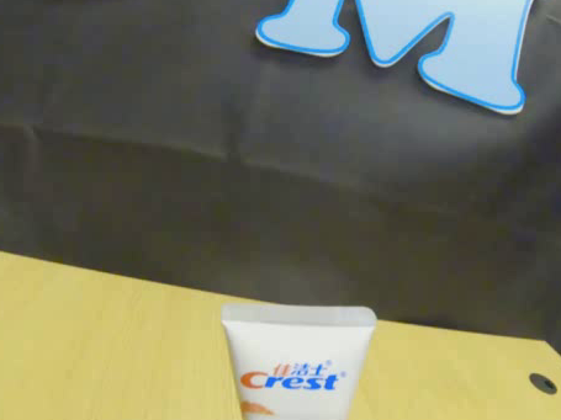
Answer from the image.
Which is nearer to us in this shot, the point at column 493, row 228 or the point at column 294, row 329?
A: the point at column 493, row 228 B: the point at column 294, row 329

B

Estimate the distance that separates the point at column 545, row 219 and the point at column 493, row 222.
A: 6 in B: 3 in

B

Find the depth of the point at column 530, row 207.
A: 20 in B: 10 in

A

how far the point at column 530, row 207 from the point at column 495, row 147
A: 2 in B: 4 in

B

